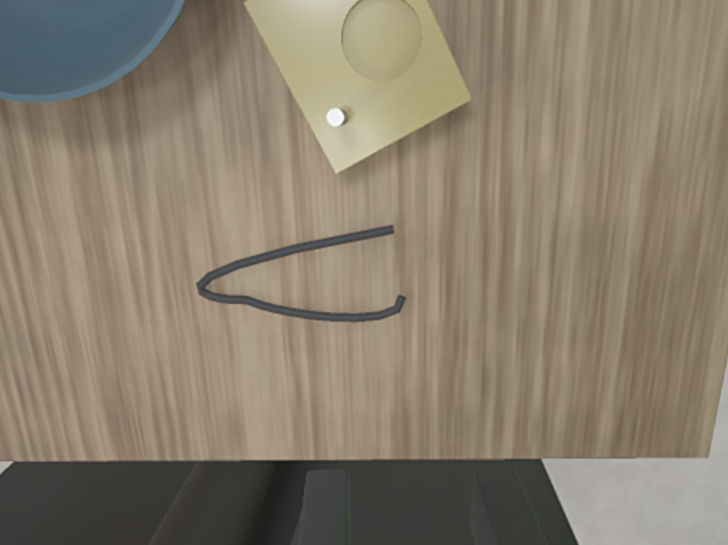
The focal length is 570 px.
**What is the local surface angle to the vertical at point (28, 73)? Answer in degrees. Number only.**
31

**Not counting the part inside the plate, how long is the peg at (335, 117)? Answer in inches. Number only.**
1.2

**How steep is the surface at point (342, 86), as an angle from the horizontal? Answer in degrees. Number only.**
0

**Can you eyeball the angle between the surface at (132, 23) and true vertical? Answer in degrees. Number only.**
49

